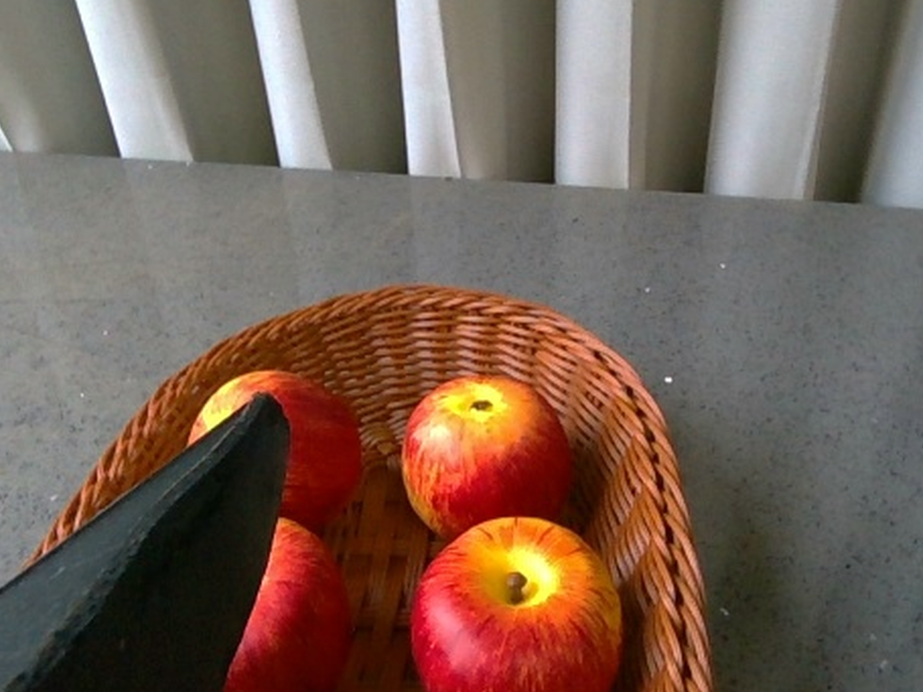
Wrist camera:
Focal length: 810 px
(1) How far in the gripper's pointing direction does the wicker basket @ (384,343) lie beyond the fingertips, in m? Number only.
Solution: 0.268
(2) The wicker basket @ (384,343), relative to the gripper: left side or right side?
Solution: left
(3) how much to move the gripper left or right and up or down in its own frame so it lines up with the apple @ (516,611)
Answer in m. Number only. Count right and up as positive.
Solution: [-0.014, -0.156]
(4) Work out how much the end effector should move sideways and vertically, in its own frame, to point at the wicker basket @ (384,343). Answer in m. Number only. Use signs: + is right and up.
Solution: [-0.087, -0.185]
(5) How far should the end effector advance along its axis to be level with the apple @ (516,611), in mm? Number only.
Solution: 86
